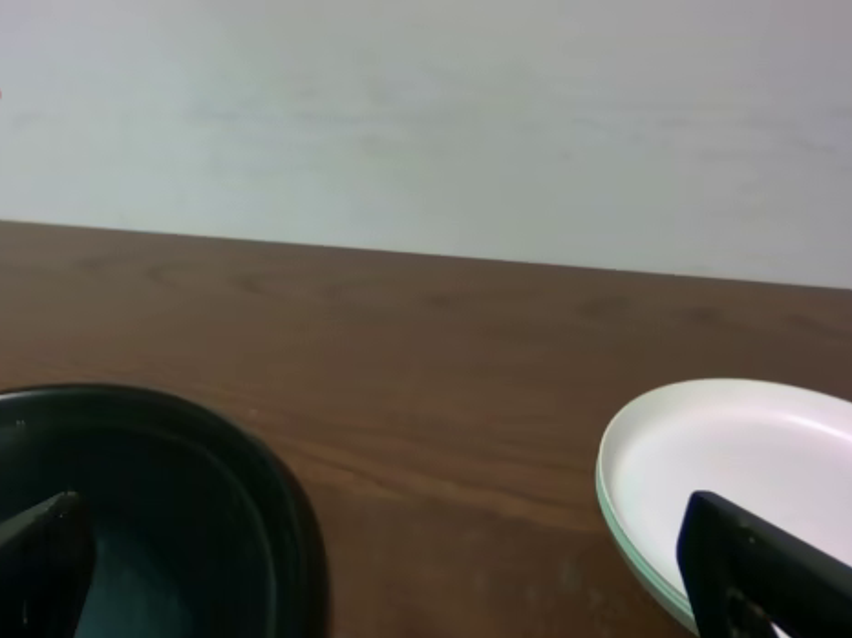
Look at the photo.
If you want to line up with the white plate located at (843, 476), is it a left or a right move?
Looks like right.
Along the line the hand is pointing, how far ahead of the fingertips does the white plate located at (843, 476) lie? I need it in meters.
Approximately 0.181 m.
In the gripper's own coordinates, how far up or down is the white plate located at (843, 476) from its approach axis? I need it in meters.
Move the gripper 0.130 m down.
